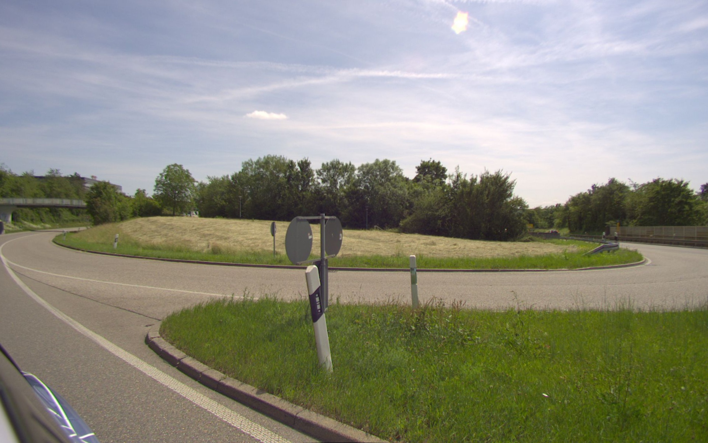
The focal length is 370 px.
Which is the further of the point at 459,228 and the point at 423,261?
the point at 459,228

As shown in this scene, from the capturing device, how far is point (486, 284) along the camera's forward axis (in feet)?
32.5

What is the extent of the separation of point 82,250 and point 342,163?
40.2 m

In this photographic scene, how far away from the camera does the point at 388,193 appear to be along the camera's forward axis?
50046 mm

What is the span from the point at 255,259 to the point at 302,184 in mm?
48492

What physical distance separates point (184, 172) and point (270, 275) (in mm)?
70795

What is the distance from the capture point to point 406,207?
165ft

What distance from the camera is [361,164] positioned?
176 feet

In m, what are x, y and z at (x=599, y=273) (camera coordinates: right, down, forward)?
(8.70, 1.79, 12.77)

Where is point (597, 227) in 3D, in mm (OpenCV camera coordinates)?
(47707, 1419, 70426)

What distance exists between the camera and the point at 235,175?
76898mm

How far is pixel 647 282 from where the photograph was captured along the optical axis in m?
10.6

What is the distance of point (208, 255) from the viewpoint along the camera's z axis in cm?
1630

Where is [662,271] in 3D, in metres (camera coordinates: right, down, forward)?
(11.53, 1.83, 13.49)

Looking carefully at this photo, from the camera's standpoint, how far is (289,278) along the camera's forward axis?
1097 cm

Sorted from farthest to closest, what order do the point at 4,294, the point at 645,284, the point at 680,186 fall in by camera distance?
the point at 680,186
the point at 645,284
the point at 4,294

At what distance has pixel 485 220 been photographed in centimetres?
3996

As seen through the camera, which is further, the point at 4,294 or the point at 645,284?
the point at 645,284

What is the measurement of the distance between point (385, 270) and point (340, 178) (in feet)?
163

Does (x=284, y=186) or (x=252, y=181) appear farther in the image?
(x=252, y=181)

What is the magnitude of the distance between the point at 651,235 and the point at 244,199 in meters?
59.8

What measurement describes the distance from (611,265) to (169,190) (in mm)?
72335

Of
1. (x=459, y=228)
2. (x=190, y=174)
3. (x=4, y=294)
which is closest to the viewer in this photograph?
(x=4, y=294)
